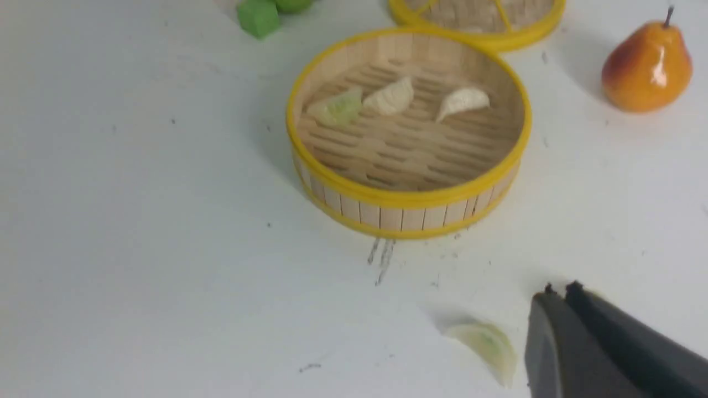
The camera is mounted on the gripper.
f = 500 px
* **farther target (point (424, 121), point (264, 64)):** point (264, 64)
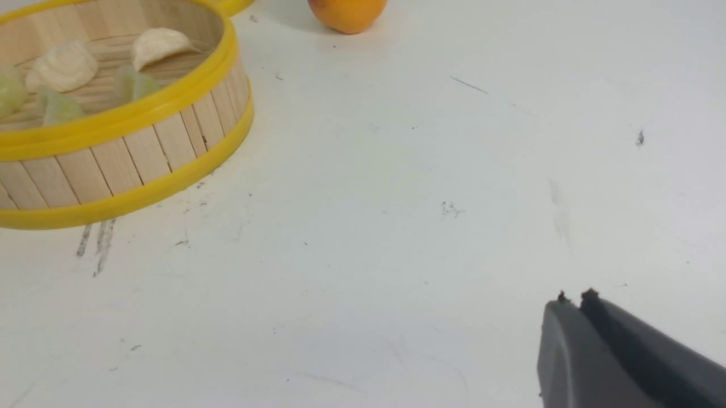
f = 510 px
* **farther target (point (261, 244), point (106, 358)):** point (261, 244)
